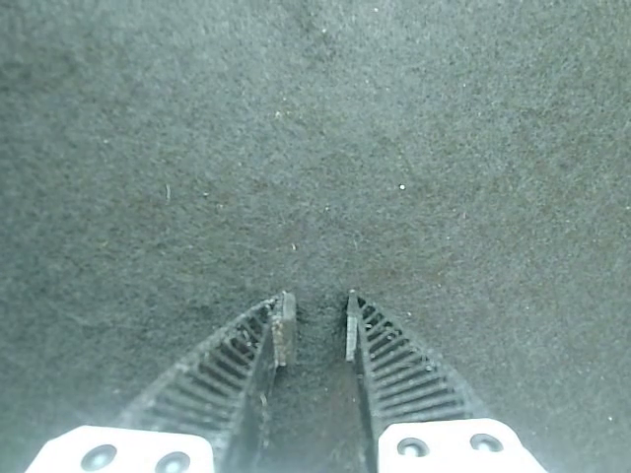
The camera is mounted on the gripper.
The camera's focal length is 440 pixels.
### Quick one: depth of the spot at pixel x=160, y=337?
~5.4 inches.

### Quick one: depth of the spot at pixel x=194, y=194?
~5.5 inches.

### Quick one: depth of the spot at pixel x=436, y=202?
~5.8 inches.

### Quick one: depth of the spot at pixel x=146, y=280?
~5.4 inches.

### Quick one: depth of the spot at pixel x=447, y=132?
~5.9 inches.

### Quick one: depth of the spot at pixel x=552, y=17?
~5.9 inches.

